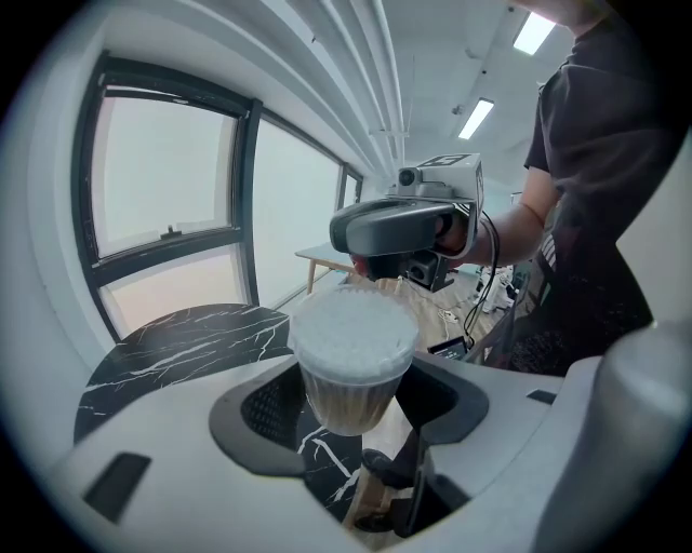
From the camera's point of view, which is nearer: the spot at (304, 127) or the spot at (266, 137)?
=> the spot at (266, 137)
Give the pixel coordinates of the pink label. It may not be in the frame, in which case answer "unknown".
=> unknown
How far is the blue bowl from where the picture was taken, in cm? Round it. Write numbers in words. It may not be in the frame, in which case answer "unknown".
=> unknown
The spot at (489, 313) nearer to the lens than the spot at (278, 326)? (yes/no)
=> no
